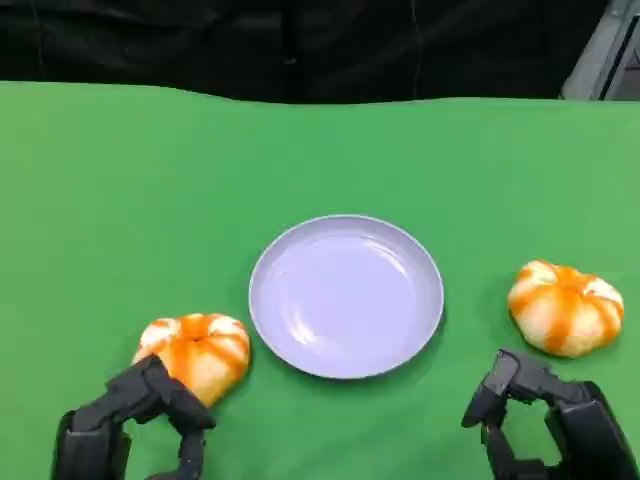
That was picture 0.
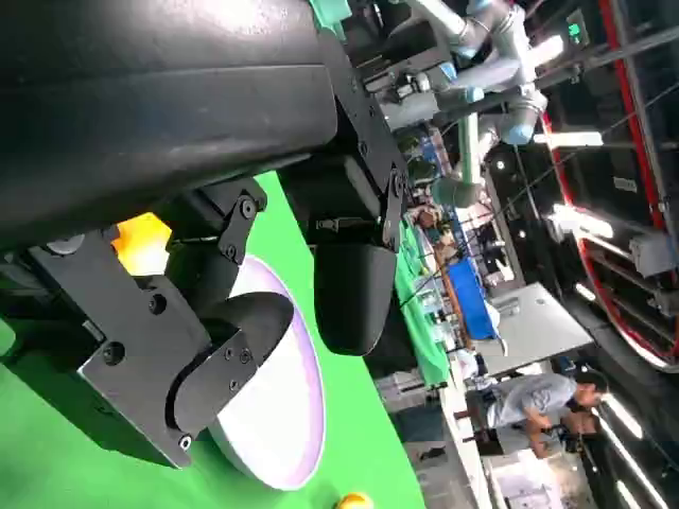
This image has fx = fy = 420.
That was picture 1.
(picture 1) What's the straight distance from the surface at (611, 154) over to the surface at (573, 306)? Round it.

2.1 meters

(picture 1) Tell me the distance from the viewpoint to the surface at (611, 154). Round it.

5.0 meters

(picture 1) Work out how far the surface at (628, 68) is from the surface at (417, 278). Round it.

4.1 meters

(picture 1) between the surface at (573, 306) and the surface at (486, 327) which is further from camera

the surface at (573, 306)

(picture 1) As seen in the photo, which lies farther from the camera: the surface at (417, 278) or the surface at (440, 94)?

the surface at (440, 94)

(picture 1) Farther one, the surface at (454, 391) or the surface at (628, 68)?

the surface at (628, 68)

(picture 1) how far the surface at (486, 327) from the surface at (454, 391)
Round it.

0.4 meters

